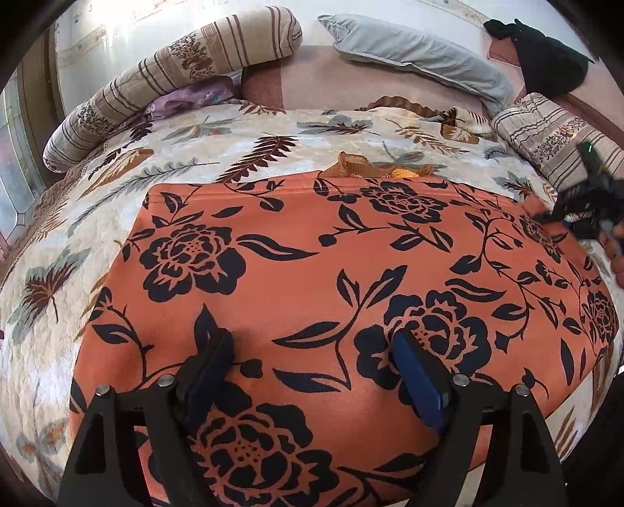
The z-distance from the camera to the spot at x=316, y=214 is seven inches.
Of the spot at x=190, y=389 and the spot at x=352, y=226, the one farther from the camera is the spot at x=352, y=226.
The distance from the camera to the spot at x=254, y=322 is four inches.
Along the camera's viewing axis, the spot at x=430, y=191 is eight inches out.
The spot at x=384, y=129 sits fifteen inches from the camera.
